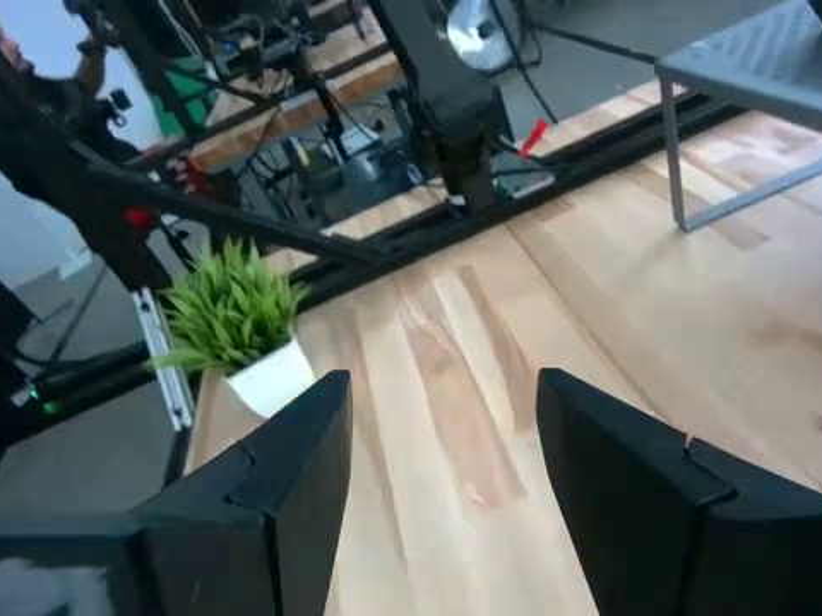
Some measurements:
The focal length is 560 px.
Report fingertip-to-white pot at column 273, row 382 range. Measure in centimetres.
39.5 cm

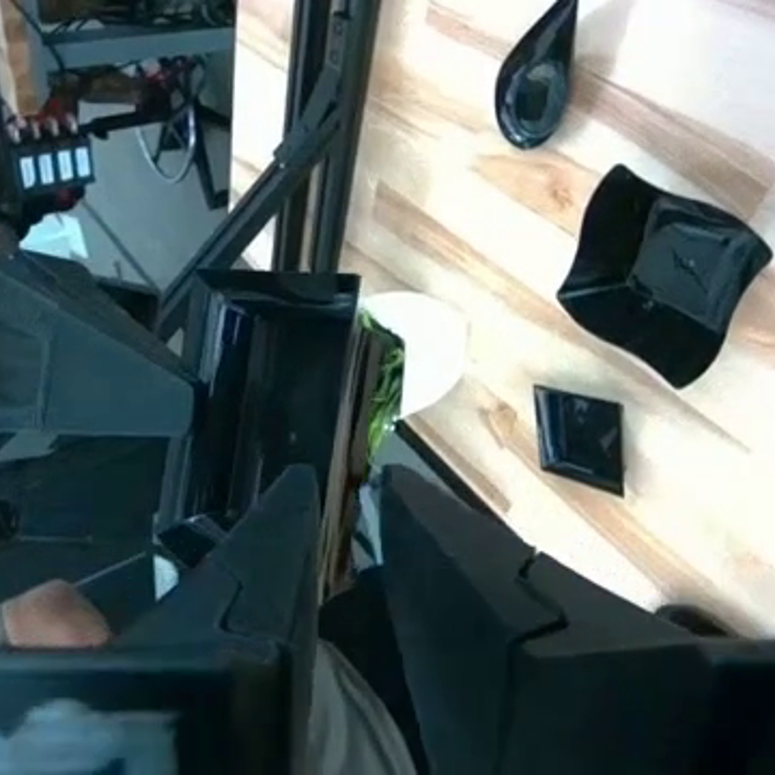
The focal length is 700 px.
Report fingertip-to-small square black plate at column 580, row 420 range. Measure in centimetres.
36.1 cm

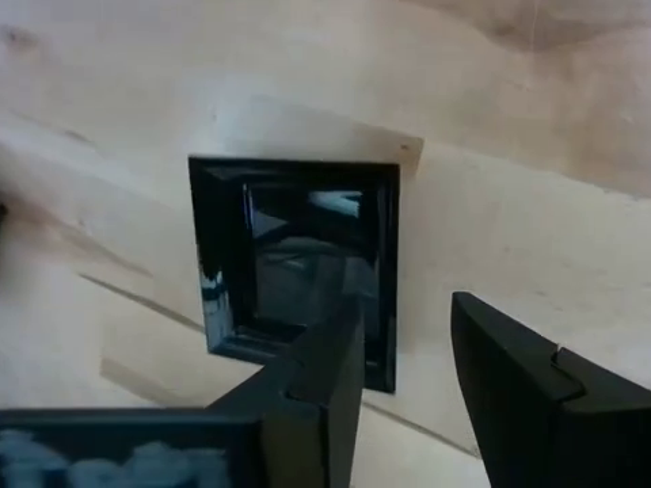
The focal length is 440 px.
Report fingertip-to-small black square plate at column 293, row 217 range. Measure in centimetres.
4.6 cm

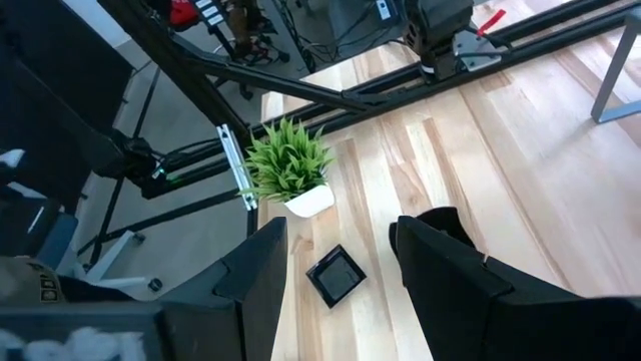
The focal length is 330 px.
Report fingertip-to-square plate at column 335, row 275 range. Measure in centimetres.
34.0 cm

